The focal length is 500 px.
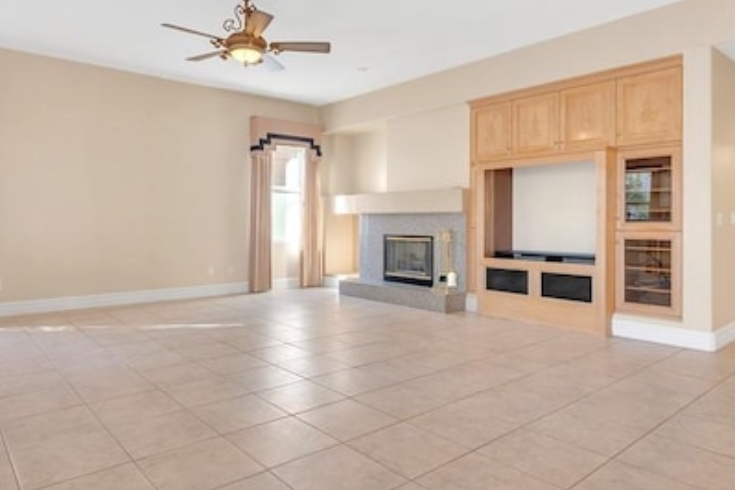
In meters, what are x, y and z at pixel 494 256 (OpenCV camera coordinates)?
(1.55, 0.13, 6.52)

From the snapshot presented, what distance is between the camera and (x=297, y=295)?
25.5 ft

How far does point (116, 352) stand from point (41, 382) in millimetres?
801

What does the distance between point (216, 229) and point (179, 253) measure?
68cm

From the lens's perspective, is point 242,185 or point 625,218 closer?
point 625,218

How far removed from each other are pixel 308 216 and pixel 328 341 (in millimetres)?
4060

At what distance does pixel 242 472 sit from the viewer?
2343 mm

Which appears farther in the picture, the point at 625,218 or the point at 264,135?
the point at 264,135

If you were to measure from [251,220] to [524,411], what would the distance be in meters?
5.53

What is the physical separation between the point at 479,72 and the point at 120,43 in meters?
4.31

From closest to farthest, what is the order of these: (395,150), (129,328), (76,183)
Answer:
(129,328), (76,183), (395,150)

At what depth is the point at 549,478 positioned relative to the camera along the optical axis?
2.45m

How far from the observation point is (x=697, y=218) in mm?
4889

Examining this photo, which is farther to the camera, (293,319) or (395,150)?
(395,150)

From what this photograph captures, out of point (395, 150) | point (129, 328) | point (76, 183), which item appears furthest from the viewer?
point (395, 150)

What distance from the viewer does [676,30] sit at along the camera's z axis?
4806 mm

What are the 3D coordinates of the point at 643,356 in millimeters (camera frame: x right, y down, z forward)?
(2309, 926, 4627)

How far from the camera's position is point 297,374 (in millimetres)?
3802

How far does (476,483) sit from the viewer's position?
2360 millimetres

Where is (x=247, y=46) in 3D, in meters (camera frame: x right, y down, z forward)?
(-0.97, -1.60, 3.86)

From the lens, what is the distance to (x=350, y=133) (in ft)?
30.5

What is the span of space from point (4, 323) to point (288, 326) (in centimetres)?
315

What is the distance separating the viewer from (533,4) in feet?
15.4
